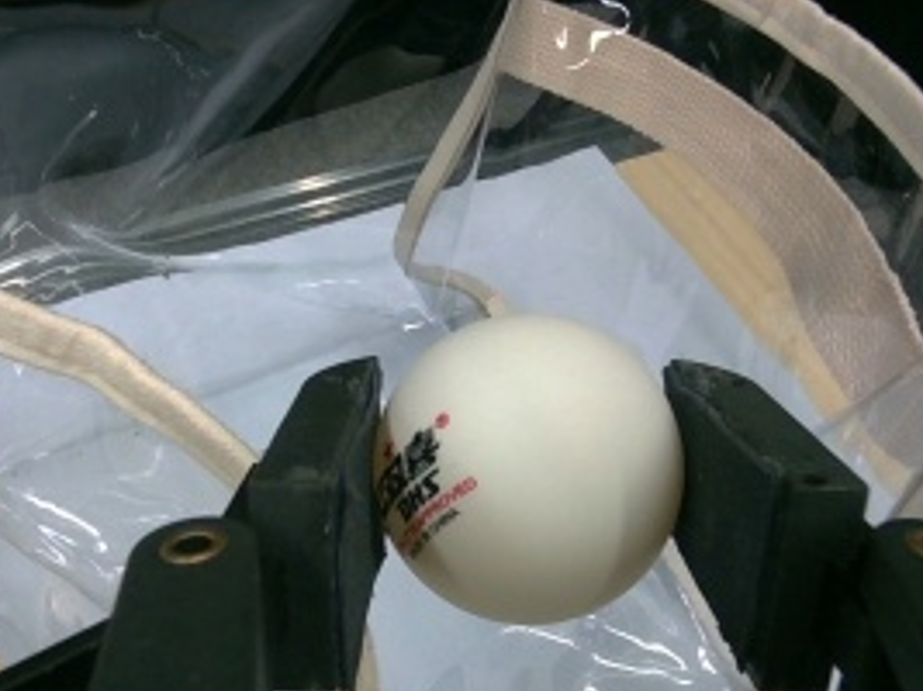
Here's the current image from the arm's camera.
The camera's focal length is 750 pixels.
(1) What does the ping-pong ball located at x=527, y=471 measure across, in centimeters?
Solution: Close to 3.6 cm.
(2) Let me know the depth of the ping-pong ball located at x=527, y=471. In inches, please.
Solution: I'd say 3.3 in.
